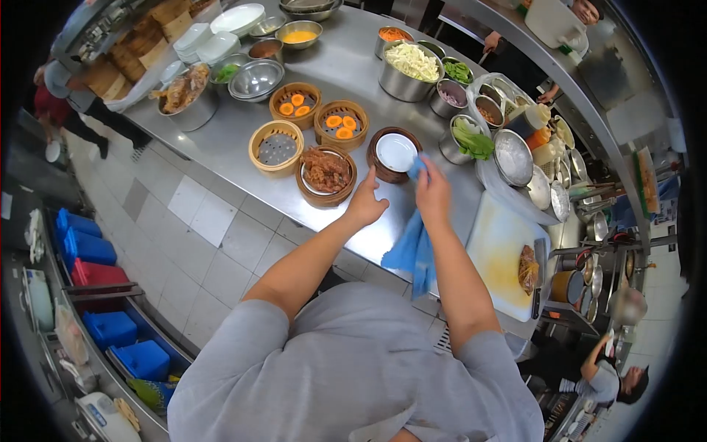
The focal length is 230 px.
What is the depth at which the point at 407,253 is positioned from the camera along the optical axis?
1.869 feet

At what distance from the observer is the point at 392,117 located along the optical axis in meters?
0.767

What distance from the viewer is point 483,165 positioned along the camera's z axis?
57.8 centimetres

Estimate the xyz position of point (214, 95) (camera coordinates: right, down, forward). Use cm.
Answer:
(-46.0, -43.8, 58.1)

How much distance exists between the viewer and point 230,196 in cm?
143.4

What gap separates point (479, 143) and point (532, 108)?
278 millimetres

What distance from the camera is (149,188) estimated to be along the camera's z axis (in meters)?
1.395

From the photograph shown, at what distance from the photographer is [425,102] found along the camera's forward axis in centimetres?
67.9

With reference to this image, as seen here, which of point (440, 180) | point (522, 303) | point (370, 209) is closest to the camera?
point (440, 180)

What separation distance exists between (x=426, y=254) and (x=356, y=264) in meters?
0.946

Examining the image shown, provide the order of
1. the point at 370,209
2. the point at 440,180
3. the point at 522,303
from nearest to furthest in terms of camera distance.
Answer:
the point at 440,180 < the point at 370,209 < the point at 522,303

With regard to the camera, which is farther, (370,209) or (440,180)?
(370,209)

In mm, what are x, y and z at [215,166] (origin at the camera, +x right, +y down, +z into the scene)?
(-410, -176, 596)

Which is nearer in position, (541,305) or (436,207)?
(436,207)

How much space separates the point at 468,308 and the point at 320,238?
308 mm

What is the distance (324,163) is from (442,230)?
296 millimetres

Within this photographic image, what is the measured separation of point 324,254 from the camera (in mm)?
433

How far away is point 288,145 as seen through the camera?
21.78 inches

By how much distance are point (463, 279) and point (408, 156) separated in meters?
0.344

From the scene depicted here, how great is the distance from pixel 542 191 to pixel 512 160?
0.184 meters

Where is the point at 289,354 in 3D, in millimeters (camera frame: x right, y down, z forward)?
(-66, 145, 216)

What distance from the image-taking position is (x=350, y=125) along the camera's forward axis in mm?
579

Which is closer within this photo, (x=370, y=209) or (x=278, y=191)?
(x=370, y=209)
